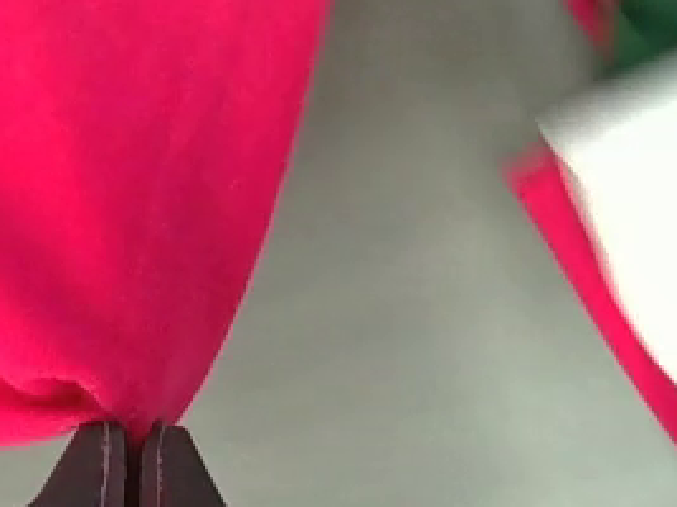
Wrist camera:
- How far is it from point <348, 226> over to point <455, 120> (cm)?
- 4.6 cm
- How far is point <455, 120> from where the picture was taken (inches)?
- 12.3 in
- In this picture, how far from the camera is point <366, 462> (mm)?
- 332 mm
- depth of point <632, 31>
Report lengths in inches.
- 9.5 in
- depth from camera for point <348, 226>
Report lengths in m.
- 0.327 m
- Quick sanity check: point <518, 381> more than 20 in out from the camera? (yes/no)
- no
